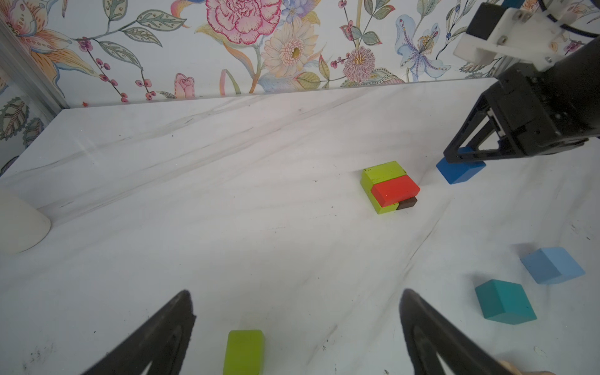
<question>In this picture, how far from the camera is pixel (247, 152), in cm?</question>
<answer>Around 38.3 cm.</answer>
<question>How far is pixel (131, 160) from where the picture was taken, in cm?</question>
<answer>Approximately 36.0 cm.</answer>
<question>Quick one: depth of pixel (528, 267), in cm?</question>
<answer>Somewhere near 26.8 cm.</answer>
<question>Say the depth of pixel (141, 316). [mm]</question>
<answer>Estimated at 222 mm.</answer>
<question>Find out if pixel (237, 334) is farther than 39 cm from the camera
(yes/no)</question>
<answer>No</answer>
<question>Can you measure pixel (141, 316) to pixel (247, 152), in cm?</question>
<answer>Close to 25.5 cm.</answer>
